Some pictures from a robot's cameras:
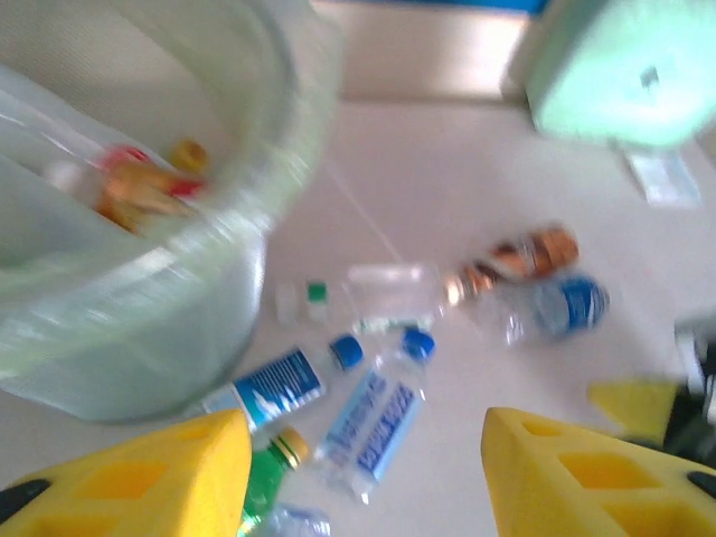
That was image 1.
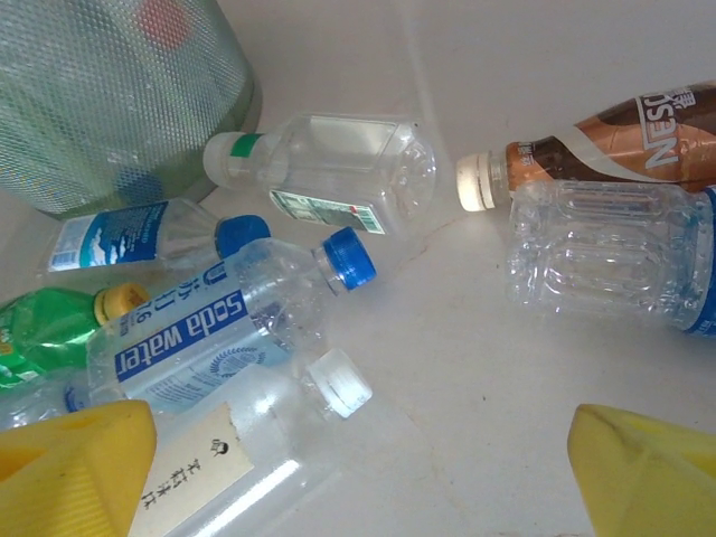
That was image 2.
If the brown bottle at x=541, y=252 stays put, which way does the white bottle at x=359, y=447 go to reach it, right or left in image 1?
right

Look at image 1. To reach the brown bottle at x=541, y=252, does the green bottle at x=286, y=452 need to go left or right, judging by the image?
right

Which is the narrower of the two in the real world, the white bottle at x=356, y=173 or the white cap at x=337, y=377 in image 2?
white cap

